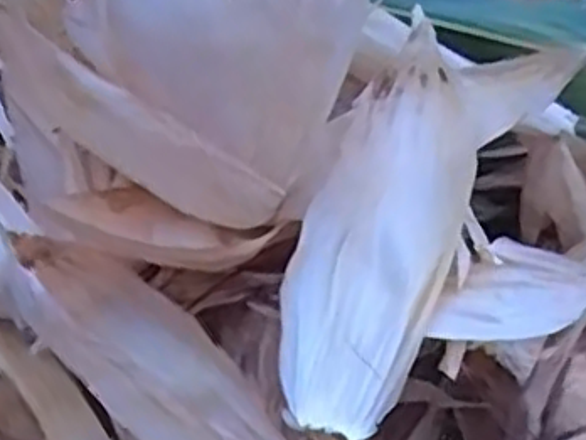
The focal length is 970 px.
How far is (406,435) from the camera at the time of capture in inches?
27.83

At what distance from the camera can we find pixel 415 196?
1.816 ft

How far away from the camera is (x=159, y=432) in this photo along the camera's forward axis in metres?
0.558

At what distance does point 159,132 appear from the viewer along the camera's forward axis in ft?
1.708

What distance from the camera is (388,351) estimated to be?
0.514 metres

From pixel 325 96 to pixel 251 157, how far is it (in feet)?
0.175

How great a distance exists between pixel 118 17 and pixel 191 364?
0.205m

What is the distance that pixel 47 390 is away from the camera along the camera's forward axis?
0.598 metres

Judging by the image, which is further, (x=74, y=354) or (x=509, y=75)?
(x=509, y=75)

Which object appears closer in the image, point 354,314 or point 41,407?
point 354,314

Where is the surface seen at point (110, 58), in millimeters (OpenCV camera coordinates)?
(-91, -81, 499)

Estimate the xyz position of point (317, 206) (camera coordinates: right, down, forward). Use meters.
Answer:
(0.014, -0.008, 0.547)

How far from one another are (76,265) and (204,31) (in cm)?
15.1

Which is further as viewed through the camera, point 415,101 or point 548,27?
point 548,27

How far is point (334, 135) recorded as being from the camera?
1.847 feet

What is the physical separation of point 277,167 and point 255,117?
37mm

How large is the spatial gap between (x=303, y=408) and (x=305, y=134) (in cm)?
14.9

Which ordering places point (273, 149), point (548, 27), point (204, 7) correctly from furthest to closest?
point (548, 27), point (273, 149), point (204, 7)

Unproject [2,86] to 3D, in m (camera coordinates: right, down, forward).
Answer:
(-0.179, -0.082, 0.622)

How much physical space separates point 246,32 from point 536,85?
0.177 meters

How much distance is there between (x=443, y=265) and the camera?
1.695 feet

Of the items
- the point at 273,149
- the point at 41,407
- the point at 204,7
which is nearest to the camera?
the point at 204,7

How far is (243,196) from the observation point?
1.842ft
